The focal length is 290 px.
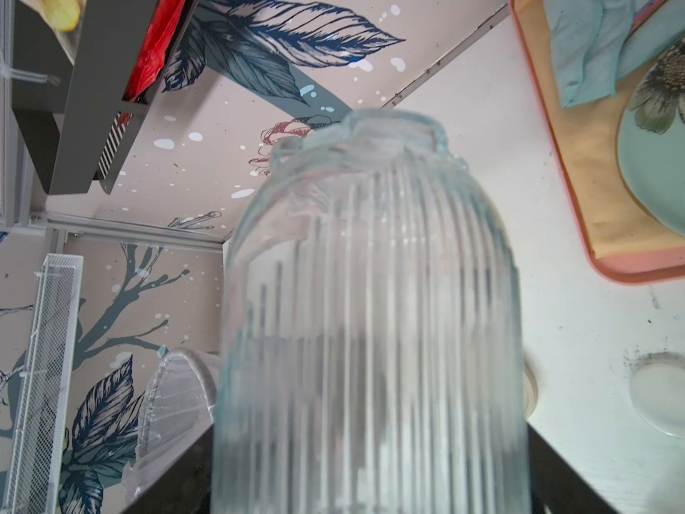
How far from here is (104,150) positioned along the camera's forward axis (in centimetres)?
37.1

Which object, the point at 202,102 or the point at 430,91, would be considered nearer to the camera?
the point at 430,91

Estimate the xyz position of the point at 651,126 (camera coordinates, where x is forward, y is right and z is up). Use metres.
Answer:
(0.243, 0.292, 0.115)

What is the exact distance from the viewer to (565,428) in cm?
28.7

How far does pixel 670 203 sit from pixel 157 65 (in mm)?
469

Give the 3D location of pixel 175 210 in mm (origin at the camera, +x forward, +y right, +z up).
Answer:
(793, -429, 114)

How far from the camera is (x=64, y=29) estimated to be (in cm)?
24.6

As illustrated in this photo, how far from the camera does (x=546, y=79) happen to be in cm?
31.8

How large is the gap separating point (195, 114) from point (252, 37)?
0.178 metres

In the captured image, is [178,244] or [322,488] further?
[178,244]

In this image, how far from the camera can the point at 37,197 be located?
2.178ft

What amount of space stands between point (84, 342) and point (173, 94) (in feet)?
1.889

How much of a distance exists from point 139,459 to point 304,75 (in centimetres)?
55.4

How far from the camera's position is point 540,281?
31.4 cm

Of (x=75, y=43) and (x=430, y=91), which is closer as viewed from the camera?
(x=75, y=43)

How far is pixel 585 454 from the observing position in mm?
273

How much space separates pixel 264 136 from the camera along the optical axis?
59.0cm
